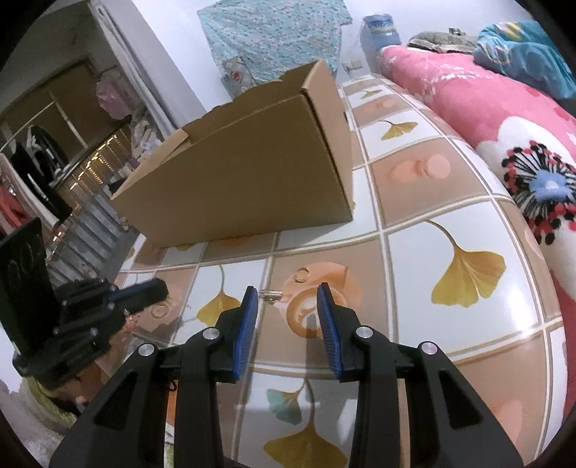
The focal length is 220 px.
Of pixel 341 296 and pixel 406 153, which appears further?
pixel 406 153

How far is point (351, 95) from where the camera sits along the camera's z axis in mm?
390

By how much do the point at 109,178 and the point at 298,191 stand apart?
2795 mm

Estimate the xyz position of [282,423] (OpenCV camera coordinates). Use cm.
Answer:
(-0.2, 11.5, 10.2)

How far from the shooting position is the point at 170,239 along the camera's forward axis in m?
0.278

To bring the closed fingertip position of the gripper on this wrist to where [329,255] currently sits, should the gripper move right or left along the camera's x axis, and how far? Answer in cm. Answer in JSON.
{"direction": "right", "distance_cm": 3.3}

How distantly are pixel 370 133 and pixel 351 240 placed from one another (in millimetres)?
171

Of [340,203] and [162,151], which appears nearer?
[340,203]

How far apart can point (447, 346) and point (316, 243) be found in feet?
0.423

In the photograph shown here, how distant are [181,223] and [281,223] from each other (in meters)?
0.122

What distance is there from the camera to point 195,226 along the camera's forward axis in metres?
0.236

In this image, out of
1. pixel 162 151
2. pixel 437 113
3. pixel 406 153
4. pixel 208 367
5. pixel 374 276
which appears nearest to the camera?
pixel 208 367

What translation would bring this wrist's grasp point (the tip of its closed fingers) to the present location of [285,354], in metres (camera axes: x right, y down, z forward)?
(-0.001, 0.042, 0.006)

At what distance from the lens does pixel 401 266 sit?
0.427 feet

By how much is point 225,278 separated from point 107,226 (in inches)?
102.46

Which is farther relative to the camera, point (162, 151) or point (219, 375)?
point (162, 151)

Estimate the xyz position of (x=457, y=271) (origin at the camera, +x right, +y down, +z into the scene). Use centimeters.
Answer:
(10.1, 2.0, 10.1)

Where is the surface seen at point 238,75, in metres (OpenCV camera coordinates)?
(-0.420, -1.468, 1.577)

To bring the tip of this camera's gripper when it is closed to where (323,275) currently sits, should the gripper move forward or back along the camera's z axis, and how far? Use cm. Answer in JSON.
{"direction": "forward", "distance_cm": 3.3}

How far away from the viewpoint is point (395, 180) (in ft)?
0.584

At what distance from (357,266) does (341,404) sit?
94 millimetres

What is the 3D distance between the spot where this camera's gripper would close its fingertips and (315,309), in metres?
0.030

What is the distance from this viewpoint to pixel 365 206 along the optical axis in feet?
0.600

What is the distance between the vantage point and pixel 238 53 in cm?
152.2

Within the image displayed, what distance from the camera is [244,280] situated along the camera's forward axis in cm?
19.4

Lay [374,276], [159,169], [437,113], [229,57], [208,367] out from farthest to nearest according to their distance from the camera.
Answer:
[229,57] > [437,113] > [159,169] > [374,276] > [208,367]

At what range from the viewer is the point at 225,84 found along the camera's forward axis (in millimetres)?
1714
